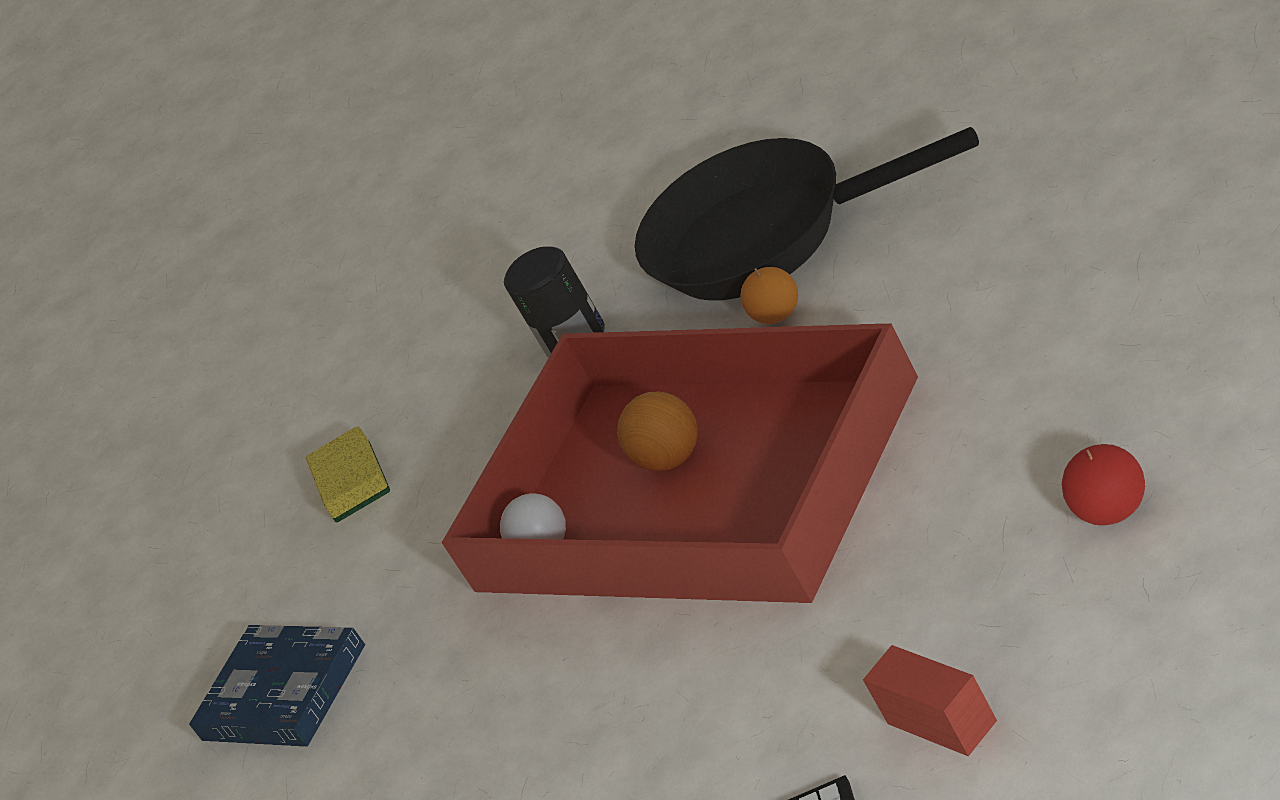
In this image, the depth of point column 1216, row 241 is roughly 279 cm.
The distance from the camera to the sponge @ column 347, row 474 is 308 cm.
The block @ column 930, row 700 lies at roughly 241 cm from the camera.
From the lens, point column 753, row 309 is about 297 cm away.
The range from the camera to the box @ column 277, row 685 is 286 cm.
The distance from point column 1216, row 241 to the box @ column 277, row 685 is 104 cm.
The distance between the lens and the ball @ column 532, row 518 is 283 cm.
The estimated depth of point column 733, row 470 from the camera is 285 cm.
